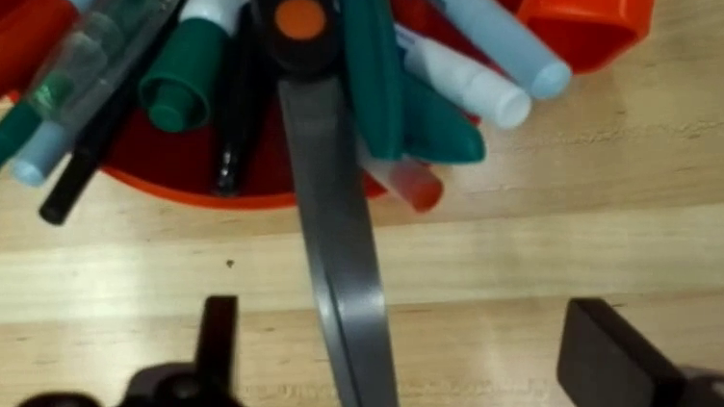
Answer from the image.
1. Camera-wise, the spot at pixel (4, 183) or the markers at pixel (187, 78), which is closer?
The markers at pixel (187, 78).
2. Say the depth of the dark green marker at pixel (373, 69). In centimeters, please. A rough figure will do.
15 cm.
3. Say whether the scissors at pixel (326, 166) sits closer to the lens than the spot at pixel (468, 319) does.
Yes.
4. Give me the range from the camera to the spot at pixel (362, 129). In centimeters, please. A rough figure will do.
14 cm.
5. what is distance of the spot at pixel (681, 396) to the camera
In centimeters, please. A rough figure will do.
13 cm.
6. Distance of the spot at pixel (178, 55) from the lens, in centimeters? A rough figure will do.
16 cm.
